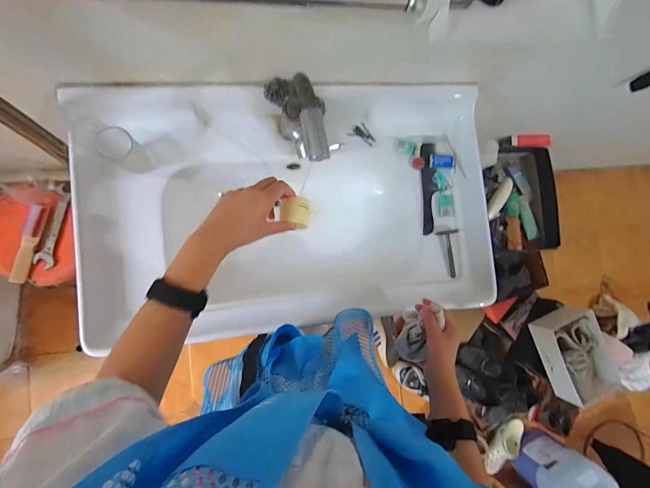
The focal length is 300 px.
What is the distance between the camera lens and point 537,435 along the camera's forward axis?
1.266m

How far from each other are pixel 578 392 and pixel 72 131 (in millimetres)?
1634

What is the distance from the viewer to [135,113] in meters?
0.555

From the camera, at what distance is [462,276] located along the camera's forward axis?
26.10 inches

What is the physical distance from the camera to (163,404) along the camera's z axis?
1130mm

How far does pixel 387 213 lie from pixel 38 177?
3.042 ft

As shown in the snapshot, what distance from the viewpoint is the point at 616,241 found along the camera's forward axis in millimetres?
1370

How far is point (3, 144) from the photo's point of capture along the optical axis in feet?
2.528

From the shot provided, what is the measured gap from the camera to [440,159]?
672 millimetres

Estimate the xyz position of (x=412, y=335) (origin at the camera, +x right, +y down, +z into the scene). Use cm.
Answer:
(15.3, 15.9, 53.1)

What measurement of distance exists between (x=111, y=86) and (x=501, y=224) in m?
1.086

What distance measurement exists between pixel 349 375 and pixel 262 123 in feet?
1.650

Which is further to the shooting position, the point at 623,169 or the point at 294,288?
the point at 623,169

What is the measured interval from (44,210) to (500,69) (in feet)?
3.747

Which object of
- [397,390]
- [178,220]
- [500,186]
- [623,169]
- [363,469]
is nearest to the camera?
[363,469]

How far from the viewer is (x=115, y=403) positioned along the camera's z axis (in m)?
0.263

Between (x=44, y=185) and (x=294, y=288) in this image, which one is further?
(x=44, y=185)

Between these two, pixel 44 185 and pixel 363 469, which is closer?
pixel 363 469

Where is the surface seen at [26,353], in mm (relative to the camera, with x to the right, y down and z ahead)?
(-1150, 421, 1171)

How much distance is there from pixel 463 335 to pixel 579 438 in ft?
2.276

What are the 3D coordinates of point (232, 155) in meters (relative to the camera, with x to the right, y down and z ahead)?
(-0.192, -0.184, 0.632)

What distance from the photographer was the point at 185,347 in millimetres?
1220

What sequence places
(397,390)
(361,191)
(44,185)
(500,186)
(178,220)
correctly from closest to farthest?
(178,220) < (361,191) < (44,185) < (500,186) < (397,390)
